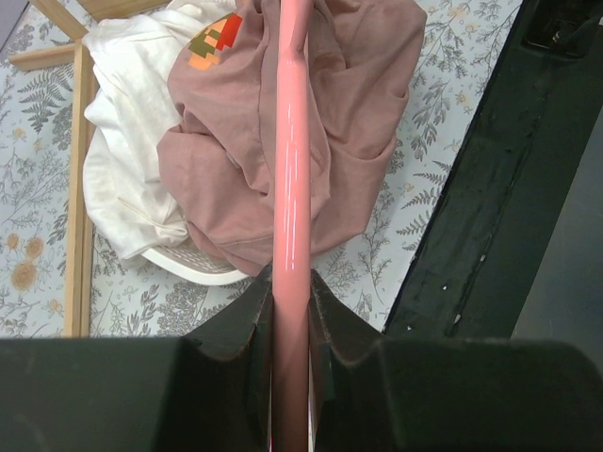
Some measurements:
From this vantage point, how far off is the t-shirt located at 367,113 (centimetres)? Maybe 34.5 centimetres.
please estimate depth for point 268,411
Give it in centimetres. Close to 9.6 centimetres.
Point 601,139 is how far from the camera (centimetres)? Around 40.8 centimetres.
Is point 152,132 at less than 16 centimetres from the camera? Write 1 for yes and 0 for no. 0
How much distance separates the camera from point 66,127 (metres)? I'd say 0.538 metres.
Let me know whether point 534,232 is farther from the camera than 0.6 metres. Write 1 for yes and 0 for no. 0
